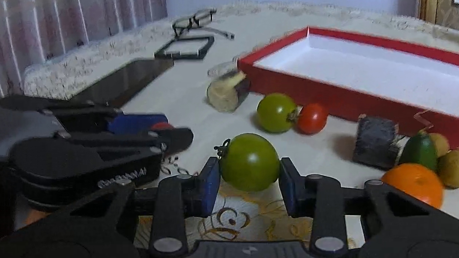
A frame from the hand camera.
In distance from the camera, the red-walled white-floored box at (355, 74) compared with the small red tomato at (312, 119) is farther.
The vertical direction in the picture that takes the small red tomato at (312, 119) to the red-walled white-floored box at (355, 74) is up.
